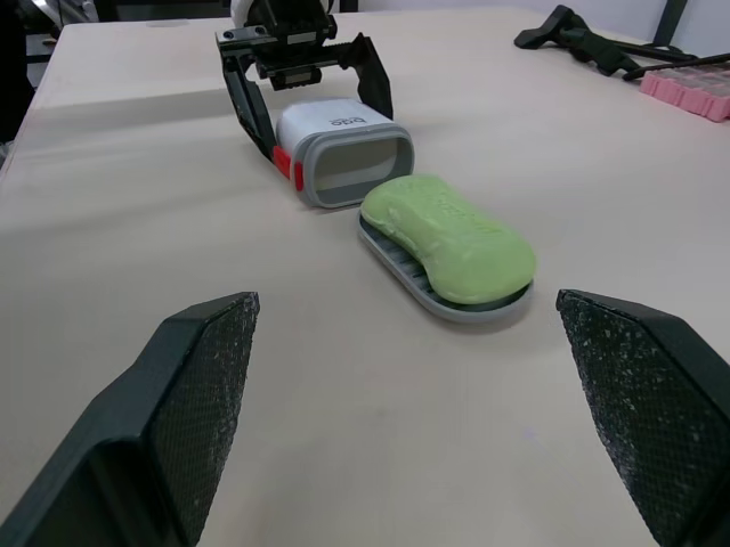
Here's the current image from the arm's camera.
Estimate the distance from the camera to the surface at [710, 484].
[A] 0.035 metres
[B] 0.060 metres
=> B
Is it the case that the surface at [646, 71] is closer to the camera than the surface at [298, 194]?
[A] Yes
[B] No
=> B
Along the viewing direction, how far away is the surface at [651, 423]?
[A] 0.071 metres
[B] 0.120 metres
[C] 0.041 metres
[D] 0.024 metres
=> A
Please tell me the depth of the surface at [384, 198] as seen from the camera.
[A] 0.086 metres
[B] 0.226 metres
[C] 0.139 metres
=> B
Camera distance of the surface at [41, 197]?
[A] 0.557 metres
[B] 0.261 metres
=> B
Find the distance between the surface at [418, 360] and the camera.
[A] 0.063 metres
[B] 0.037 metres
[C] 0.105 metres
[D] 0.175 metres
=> D
